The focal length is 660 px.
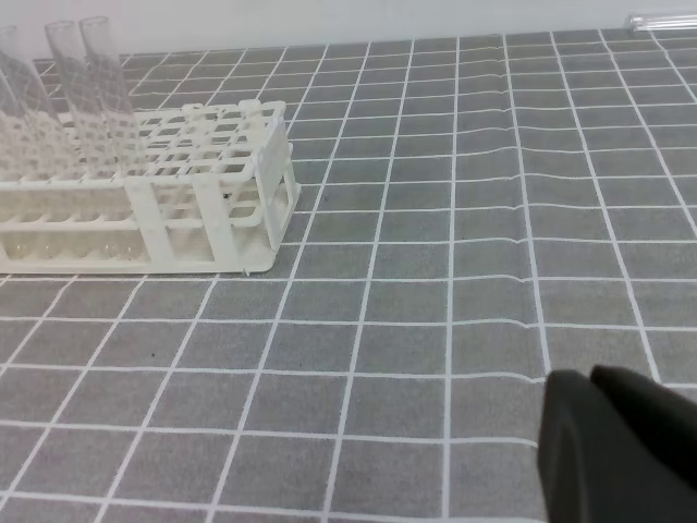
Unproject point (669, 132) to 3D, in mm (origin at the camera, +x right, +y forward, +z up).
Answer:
(250, 502, 110)

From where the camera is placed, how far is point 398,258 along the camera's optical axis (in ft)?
1.34

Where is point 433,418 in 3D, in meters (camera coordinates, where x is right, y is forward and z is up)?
(0.045, 0.306, -0.064)

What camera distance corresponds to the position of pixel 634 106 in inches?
21.41

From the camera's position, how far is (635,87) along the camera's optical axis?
57.2 cm

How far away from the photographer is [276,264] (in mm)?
418

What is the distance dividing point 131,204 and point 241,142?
8.1 centimetres

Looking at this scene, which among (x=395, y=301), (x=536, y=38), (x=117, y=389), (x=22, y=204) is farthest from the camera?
(x=536, y=38)

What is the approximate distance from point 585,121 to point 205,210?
12.73 inches

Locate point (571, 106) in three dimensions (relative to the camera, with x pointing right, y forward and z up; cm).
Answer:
(19.6, 55.6, 14.4)

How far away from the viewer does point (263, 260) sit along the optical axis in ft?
1.35

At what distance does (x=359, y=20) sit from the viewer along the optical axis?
2.430 feet

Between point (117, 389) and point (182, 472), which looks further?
point (117, 389)

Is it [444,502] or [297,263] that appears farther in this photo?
[297,263]

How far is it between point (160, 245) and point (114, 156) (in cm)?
6.1

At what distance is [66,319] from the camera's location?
396 mm

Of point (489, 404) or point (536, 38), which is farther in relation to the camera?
point (536, 38)

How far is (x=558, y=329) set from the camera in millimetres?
344

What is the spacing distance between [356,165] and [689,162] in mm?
235

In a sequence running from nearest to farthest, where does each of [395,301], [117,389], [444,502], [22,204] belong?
[444,502] → [117,389] → [395,301] → [22,204]

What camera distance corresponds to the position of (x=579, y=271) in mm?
379

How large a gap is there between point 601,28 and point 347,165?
0.37 metres

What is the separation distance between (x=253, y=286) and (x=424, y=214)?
5.05 inches
